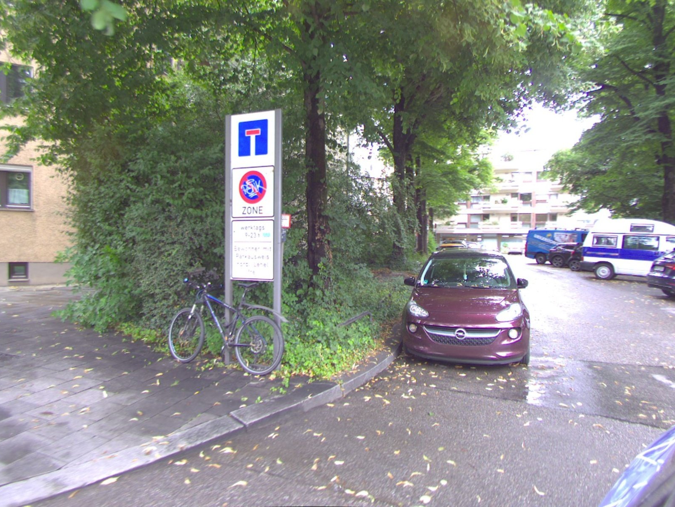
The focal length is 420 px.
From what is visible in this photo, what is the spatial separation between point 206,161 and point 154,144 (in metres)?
0.81

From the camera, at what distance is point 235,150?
4.90m

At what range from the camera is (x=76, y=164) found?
7.71 metres

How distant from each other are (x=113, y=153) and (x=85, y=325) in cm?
284

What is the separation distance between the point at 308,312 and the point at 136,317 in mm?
2870

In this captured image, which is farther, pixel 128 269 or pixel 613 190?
pixel 613 190

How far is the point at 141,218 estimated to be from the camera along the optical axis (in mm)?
6137

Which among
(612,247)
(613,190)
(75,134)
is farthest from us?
(613,190)

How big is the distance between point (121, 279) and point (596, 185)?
92.6ft

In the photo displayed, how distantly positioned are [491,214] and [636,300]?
5189 centimetres

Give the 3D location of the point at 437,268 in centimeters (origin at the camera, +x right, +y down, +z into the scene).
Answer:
(198, 28, 845)

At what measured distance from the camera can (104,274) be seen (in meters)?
6.78

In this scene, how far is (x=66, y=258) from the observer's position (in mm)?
5991

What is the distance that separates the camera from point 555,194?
57670 millimetres

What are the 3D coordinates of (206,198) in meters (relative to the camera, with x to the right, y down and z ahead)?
(-2.02, -0.80, 6.31)

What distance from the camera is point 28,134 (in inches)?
289

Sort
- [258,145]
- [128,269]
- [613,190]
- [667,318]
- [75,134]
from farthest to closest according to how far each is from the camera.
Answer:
[613,190], [667,318], [75,134], [128,269], [258,145]

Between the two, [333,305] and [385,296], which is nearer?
[333,305]

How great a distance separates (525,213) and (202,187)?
63633 mm

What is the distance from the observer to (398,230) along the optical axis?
1265cm

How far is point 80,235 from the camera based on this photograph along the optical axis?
755 centimetres

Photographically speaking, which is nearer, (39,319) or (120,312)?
(120,312)

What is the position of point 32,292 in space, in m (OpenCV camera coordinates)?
(-7.97, 0.97, 10.54)
